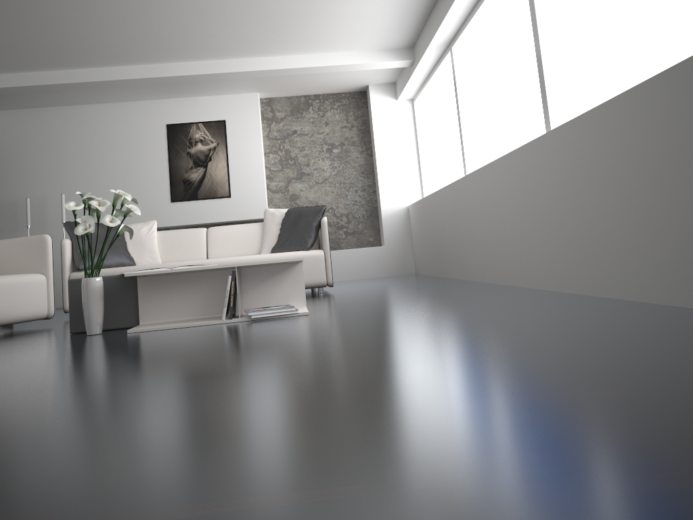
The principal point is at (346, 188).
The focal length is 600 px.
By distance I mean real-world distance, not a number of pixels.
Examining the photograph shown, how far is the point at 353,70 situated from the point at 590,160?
4193mm

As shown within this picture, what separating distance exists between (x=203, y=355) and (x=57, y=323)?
2862mm

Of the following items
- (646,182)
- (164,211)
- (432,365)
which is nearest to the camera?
(432,365)

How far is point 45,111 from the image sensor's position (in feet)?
24.6

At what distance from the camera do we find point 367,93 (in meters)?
8.06

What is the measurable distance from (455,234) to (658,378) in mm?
4220

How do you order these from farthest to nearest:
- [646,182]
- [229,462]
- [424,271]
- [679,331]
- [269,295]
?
[424,271]
[269,295]
[646,182]
[679,331]
[229,462]

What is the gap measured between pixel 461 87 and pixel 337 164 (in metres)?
2.63

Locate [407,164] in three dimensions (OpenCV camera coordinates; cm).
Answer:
(79, -31, 773)

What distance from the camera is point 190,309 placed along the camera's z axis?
349 centimetres

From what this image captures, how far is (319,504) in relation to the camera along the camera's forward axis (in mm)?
735

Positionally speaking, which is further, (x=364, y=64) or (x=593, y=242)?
(x=364, y=64)

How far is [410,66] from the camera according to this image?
674cm

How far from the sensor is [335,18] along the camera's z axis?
18.2 feet

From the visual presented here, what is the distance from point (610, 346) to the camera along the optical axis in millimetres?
1575

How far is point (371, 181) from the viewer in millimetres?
7957

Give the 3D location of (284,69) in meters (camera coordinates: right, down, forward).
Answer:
(-0.67, -1.28, 6.43)

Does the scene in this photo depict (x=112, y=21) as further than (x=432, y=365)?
Yes

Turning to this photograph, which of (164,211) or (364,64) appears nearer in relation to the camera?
(364,64)

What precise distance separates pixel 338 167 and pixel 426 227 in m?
1.80

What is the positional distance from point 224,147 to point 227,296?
15.0ft

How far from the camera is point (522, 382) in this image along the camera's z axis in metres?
1.27

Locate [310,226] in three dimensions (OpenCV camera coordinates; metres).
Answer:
(-0.32, 0.34, 5.29)
